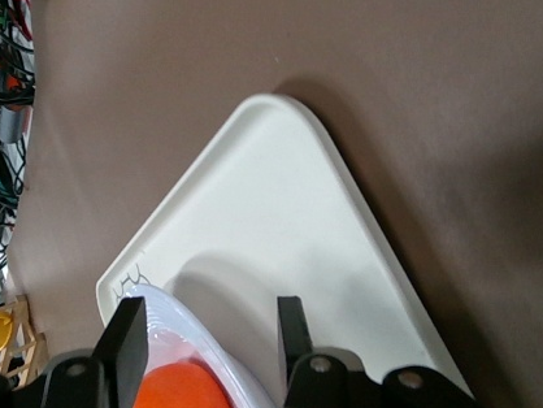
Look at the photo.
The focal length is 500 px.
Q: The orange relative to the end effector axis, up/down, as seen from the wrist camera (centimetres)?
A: 10.9 cm down
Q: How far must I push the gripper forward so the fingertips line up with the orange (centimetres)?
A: 11.1 cm
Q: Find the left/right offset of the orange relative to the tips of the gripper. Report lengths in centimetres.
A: 2.4 cm to the left
